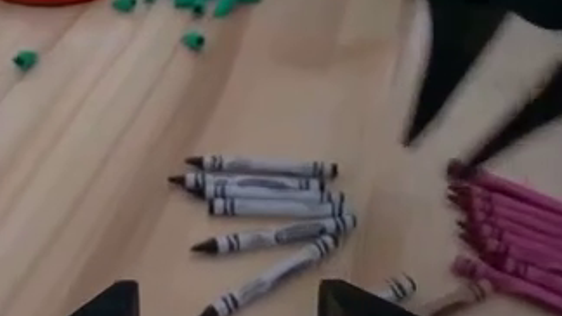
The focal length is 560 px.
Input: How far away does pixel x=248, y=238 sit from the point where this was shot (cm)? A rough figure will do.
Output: 30
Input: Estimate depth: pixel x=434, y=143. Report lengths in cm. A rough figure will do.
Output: 39
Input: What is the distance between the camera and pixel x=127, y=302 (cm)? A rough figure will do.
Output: 9
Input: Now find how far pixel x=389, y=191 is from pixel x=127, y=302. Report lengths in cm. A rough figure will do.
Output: 28
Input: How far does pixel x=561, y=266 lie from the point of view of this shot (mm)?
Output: 314
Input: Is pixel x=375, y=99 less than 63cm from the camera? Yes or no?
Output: yes
